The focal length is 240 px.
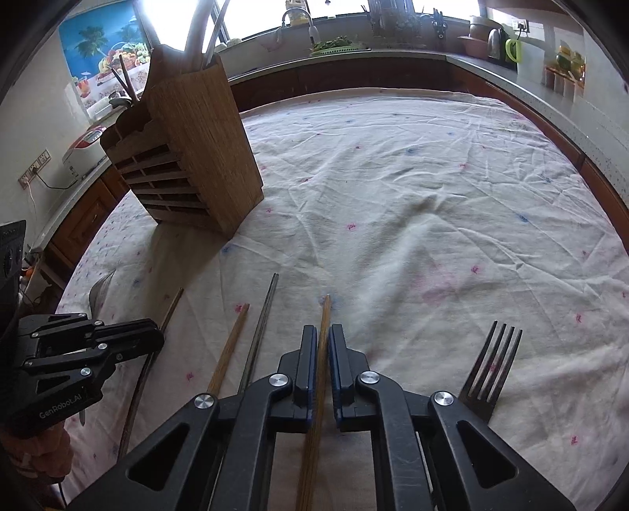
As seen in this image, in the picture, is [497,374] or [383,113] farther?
[383,113]

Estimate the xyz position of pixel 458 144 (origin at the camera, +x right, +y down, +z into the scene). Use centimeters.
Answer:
(15.8, -14.3, 21.6)

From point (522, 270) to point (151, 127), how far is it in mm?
262

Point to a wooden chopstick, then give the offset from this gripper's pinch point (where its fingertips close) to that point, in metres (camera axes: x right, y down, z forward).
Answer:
(325, 314), offset (0.002, -0.011, 0.005)

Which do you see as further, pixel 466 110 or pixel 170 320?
pixel 466 110

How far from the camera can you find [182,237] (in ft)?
0.686

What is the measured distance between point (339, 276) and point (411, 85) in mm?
1156

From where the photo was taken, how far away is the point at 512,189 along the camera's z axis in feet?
0.532

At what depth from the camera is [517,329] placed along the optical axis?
10.1 centimetres

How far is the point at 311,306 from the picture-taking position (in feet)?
0.460

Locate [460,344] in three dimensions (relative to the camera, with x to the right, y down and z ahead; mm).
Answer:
(74, 40, 108)

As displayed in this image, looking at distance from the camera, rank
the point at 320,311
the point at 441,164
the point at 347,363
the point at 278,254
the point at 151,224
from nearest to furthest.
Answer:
the point at 347,363 < the point at 320,311 < the point at 278,254 < the point at 441,164 < the point at 151,224

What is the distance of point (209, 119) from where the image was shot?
0.438 feet

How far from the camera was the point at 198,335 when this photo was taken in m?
0.143

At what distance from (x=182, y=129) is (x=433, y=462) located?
8.02 inches

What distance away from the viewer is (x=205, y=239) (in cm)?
19.9

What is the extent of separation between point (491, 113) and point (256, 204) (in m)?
0.402

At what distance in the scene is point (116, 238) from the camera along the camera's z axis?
10.21 inches
